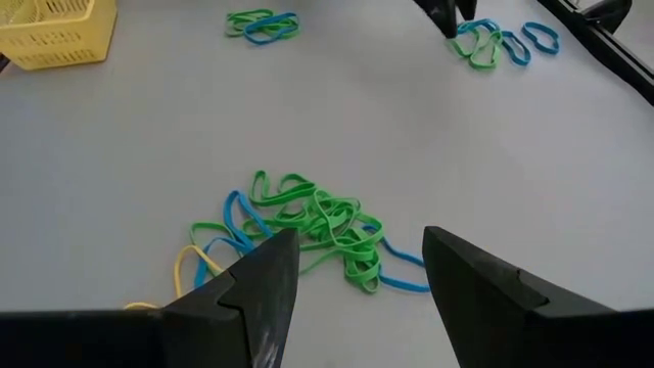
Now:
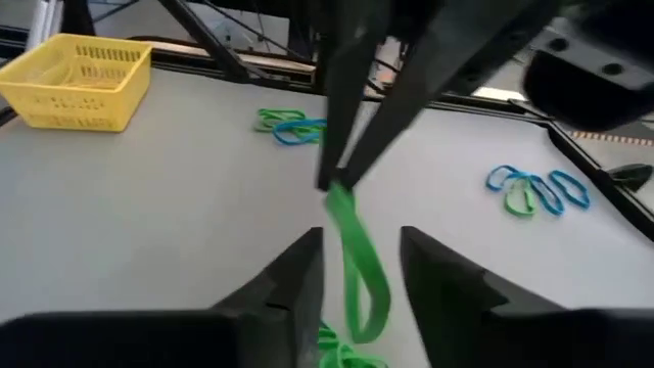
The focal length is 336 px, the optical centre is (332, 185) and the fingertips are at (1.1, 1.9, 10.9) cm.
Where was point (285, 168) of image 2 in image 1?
[261, 71]
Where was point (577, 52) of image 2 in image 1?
out of view
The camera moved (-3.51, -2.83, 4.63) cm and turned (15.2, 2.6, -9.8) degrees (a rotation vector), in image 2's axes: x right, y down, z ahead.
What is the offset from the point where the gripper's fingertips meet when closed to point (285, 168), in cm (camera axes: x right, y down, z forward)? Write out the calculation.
Same point in image 1: (261, 71)
Lens distortion: small
Without the rotation = (261, 71) rotated by (-15.2, -2.6, 9.8) degrees = (262, 152)
Disparity in x = 262 - 285 = -23 px
Pixels from centre = 262 - 332 = -70 px
Depth = (focal length * move right - pixels from centre * move ahead) / disparity = (336 * (-3.51) - (-70) * 4.63) / (-23) = (-1179.36 - (-324.1)) / (-23) = -855.26 / (-23) = 37.2 cm
Right of the camera = (x - centre x) * depth / focal length = (285 - 332) * 37.2 / 336 = -5.2 cm
Down from the camera = (y - centre y) * depth / focal length = (168 - 185) * 37.2 / 336 = -1.9 cm
Offset = (right, down, depth) - fingertips = (-5.2, -1.9, 37.2) - (1.1, 1.9, 10.9) = (-6.3, -3.8, 26.3) cm
Between the fingers? no
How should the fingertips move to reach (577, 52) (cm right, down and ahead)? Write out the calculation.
Same point in image 1: out of view, so can't triangulate
Depth by eye: about 11.0 cm
Right of the camera: about 8.2 cm
Down from the camera: about -4.4 cm
Offset = (right, down, depth) - fingertips = (8.2, -4.4, 11.0) - (1.1, 1.9, 10.9) = (7.1, -6.3, 0.1) cm
Between the fingers? no
